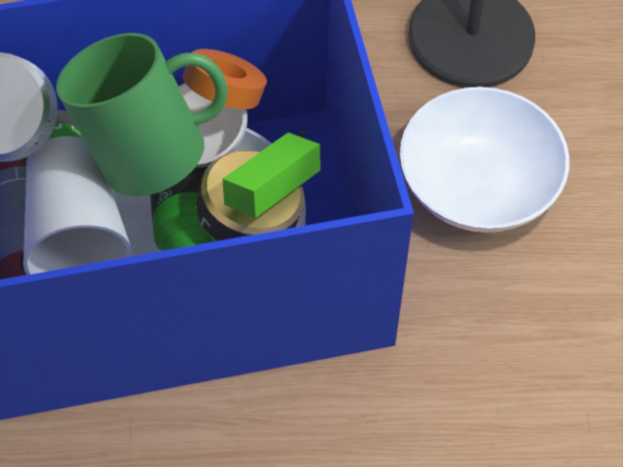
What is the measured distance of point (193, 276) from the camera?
1164 millimetres

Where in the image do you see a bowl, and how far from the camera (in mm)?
(484, 159), 1439 mm

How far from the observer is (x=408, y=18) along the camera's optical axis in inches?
60.13

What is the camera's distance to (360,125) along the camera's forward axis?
1.283 m

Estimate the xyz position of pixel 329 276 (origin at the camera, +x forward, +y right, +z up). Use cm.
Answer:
(121.0, 1.4, -3.4)

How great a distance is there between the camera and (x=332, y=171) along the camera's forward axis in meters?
1.430

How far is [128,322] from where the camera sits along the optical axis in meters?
1.204

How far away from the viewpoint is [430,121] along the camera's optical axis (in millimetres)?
1430

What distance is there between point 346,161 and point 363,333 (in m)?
0.173

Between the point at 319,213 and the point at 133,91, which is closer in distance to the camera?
the point at 133,91

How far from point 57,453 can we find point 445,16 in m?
0.569

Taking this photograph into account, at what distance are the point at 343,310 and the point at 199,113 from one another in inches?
7.84

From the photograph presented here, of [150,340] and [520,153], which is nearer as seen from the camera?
[150,340]

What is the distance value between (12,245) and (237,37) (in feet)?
0.865

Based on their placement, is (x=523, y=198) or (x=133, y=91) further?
(x=523, y=198)

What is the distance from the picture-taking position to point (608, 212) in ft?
4.645

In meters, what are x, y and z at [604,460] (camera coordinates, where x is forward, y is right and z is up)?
(1.291, 0.245, -0.190)

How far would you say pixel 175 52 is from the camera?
1.341m
